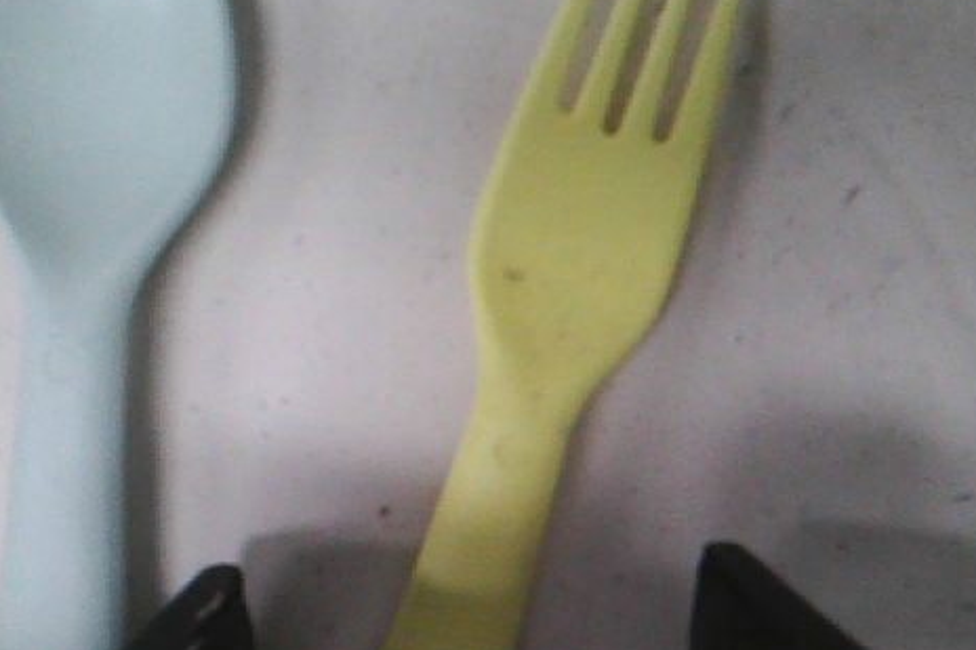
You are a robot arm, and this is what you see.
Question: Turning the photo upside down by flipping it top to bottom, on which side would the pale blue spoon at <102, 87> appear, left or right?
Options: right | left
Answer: left

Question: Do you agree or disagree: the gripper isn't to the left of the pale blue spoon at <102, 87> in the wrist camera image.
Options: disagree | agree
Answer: agree

